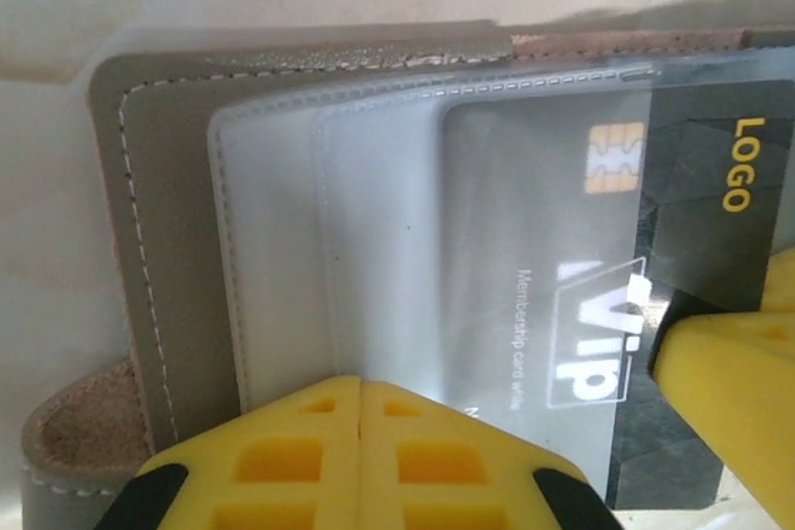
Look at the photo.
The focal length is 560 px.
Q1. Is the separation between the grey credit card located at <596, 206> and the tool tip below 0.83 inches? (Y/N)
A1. N.

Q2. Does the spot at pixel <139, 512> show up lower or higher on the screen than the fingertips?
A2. Lower.

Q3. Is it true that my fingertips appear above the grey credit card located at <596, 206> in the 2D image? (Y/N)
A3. N.

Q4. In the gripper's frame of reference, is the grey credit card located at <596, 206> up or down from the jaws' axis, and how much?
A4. Up by 1.3 inches.

